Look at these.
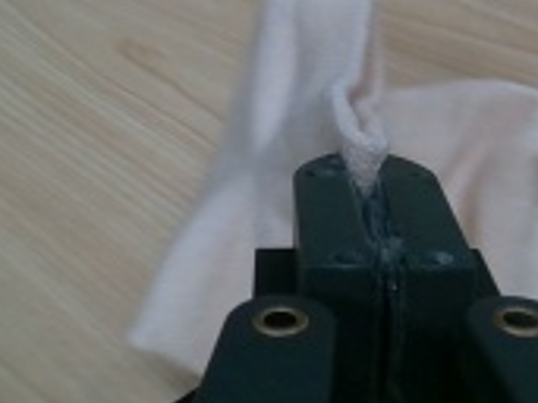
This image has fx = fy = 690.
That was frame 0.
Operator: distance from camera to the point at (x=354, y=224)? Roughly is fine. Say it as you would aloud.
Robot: Three inches.
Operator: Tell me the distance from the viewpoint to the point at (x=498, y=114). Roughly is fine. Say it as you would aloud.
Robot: Seven inches.
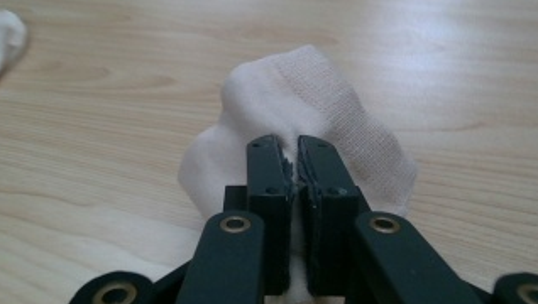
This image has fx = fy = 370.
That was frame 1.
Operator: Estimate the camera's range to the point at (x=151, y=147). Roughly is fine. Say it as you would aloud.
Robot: Eight inches.
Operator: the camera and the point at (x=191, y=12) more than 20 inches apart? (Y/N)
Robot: N.
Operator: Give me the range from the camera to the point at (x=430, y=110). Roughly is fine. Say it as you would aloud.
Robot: Eight inches.
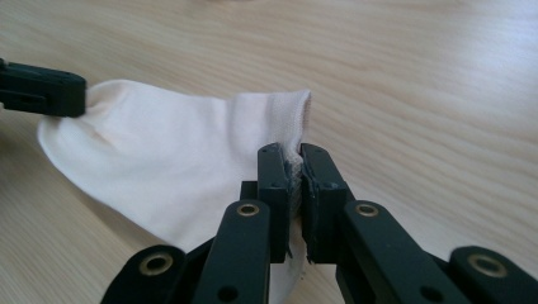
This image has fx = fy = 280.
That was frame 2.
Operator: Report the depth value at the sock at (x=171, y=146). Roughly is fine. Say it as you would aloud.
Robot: Six inches.
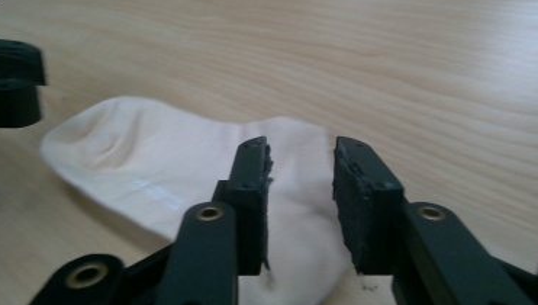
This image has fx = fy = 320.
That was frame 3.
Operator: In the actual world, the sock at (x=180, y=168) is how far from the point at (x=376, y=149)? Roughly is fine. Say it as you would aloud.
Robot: Four inches.
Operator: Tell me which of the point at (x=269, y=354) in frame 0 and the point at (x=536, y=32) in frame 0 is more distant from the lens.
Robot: The point at (x=536, y=32) in frame 0.
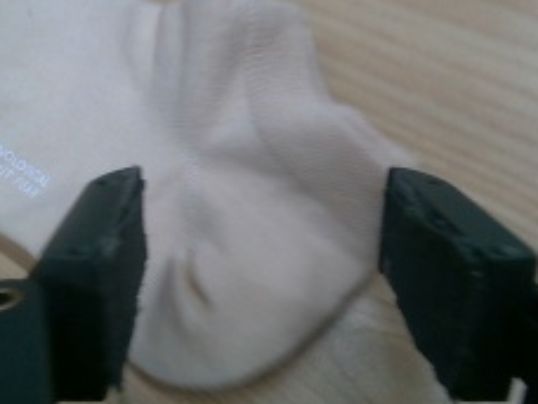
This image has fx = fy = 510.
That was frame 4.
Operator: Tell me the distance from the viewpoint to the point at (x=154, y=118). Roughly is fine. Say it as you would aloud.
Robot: Five inches.
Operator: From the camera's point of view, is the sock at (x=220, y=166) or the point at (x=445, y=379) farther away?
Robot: The sock at (x=220, y=166).
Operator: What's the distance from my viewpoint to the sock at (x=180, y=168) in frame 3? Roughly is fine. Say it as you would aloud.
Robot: Seven inches.
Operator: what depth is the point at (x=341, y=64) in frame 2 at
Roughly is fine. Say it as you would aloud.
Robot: Eight inches.
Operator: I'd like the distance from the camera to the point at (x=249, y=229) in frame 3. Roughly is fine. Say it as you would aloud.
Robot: Three inches.
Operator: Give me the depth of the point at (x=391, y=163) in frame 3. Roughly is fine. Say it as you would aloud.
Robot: Six inches.
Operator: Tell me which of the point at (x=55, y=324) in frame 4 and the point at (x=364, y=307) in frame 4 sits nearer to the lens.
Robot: The point at (x=55, y=324) in frame 4.
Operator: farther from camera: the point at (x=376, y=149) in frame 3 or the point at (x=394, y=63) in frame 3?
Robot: The point at (x=394, y=63) in frame 3.
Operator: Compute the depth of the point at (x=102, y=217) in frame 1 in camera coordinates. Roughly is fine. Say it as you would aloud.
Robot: Seven inches.
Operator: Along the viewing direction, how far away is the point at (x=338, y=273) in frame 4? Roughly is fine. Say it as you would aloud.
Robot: Four inches.
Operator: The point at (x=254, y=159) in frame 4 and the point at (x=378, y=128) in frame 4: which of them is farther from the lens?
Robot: The point at (x=378, y=128) in frame 4.
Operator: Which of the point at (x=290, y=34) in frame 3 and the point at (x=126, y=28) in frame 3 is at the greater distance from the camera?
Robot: The point at (x=126, y=28) in frame 3.
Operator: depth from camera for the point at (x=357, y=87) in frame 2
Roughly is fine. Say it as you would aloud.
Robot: Seven inches.
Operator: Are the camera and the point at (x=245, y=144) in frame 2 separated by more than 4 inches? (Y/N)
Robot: Y.
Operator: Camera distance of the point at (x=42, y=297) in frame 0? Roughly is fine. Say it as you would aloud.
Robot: Eight inches.
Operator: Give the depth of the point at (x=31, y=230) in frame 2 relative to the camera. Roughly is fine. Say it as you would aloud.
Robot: Seven inches.
